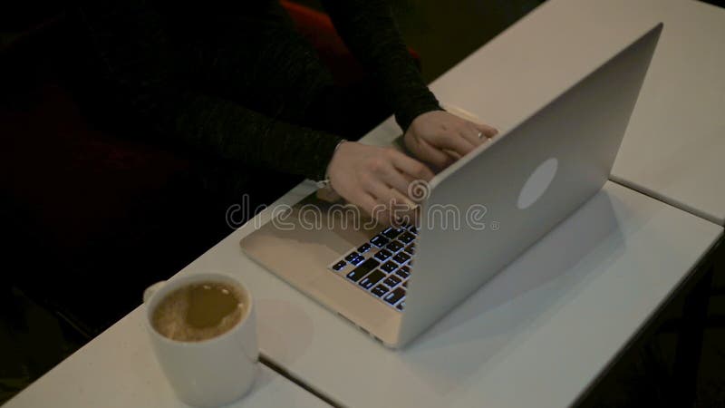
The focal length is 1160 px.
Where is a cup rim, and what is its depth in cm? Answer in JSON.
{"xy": [192, 279], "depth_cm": 102.7}
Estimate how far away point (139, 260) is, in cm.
145.6
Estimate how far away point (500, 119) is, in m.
1.355
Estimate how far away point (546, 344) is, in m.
1.088
